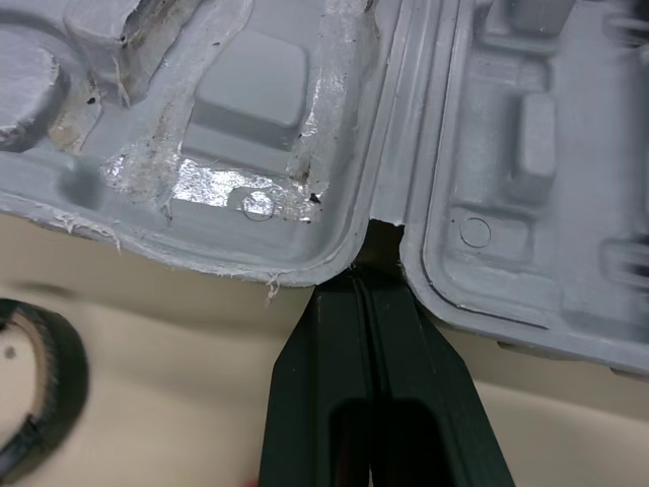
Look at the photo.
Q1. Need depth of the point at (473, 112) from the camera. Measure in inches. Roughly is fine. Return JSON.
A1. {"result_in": 4}

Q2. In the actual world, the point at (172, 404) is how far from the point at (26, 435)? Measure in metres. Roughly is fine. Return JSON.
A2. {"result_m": 0.04}

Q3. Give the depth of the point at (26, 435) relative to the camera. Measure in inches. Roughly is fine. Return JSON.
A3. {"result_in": 4}

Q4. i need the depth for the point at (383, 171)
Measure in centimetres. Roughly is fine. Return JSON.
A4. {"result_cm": 9}

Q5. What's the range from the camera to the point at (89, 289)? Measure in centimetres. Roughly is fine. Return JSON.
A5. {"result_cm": 11}

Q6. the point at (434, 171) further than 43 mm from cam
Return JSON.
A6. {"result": true}

